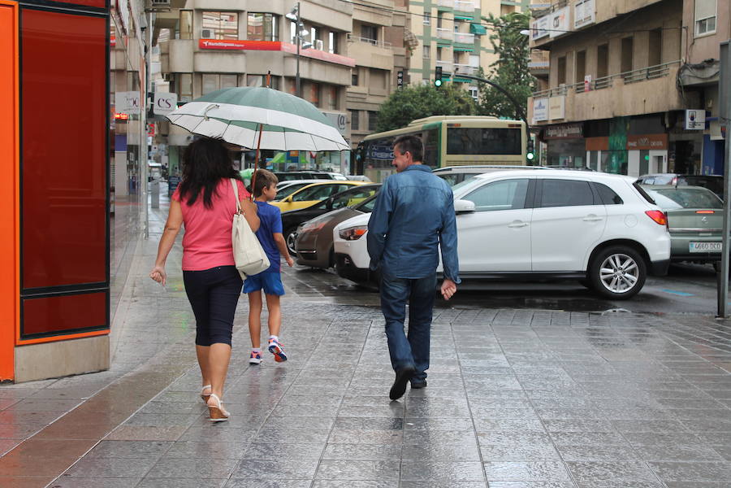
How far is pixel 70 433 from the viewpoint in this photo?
18.3 feet

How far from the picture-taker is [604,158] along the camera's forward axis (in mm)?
39688

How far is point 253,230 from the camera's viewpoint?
6.21 metres

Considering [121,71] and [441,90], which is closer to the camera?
[121,71]

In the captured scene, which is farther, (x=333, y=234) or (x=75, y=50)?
(x=333, y=234)

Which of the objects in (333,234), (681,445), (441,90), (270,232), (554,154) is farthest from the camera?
(441,90)

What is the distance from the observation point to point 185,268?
19.9 ft

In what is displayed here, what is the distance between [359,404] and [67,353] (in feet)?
7.41

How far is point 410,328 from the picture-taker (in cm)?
693

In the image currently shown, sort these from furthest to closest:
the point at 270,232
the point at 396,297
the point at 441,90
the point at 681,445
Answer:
the point at 441,90 > the point at 270,232 > the point at 396,297 > the point at 681,445

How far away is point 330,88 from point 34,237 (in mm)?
60663

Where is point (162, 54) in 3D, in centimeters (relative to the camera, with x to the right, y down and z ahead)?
(-1284, -1192, 6134)

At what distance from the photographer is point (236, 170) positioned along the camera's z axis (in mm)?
6215

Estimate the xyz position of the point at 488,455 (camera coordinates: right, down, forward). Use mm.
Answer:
(661, 1136, 5219)

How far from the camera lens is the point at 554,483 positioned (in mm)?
4742

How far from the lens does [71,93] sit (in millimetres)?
6914

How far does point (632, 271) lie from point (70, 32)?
8.43 meters

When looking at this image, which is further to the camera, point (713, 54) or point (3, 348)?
point (713, 54)

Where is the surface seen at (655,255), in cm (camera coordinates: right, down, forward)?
(385, 16, 1291)

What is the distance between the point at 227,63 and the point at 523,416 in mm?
56445

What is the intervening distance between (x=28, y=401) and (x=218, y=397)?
139 cm

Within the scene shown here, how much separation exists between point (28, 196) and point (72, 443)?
208cm

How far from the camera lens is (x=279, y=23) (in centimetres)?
6131
